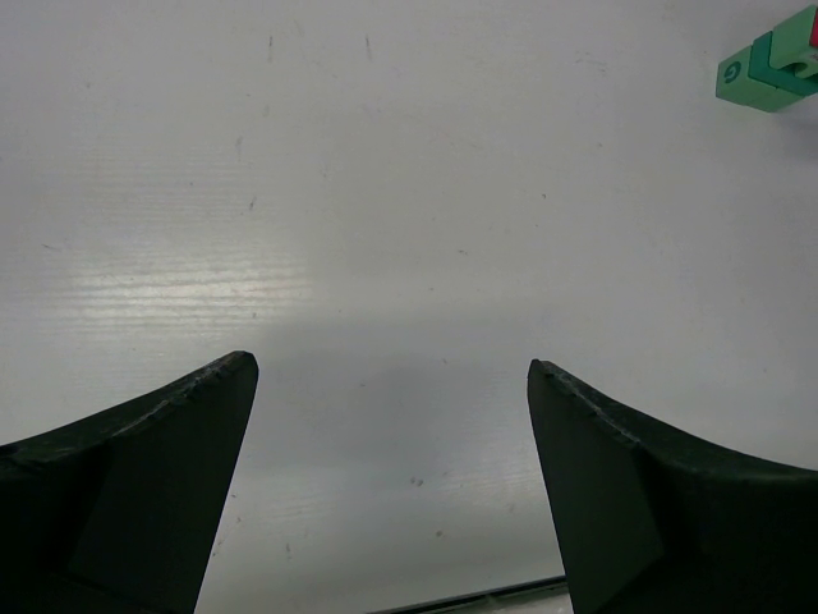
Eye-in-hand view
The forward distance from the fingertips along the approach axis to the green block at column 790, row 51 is 287 mm.
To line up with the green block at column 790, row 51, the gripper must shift right.
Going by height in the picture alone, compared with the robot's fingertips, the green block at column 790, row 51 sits higher.
